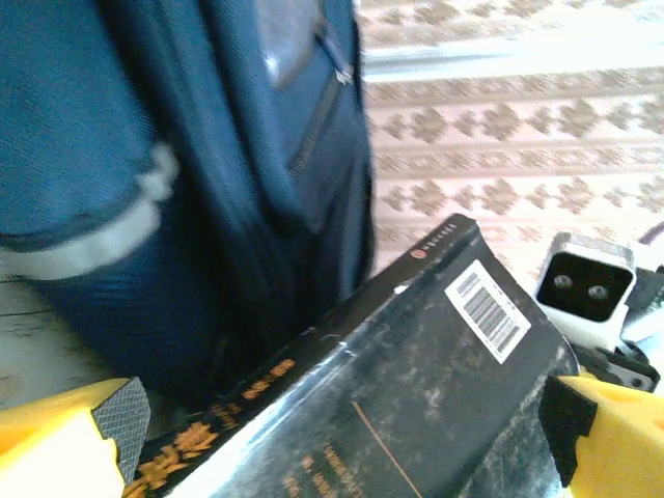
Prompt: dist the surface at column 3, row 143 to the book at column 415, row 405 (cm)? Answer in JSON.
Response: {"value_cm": 13.8}

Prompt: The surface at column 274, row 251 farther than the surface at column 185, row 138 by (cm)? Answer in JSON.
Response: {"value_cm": 4.5}

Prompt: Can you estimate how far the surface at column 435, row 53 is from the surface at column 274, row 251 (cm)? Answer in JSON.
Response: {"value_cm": 72.0}

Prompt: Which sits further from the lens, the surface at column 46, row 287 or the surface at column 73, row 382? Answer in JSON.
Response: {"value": "surface at column 73, row 382"}

